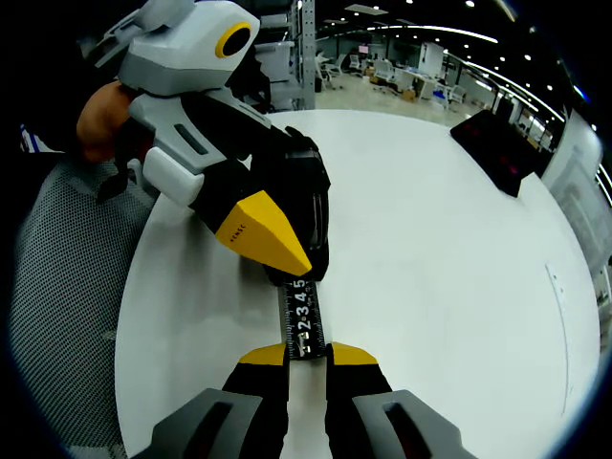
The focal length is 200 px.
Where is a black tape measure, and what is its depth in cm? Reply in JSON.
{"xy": [298, 294], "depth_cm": 13.5}
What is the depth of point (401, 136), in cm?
31.6
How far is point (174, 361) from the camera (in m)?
0.113
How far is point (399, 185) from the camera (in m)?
0.222
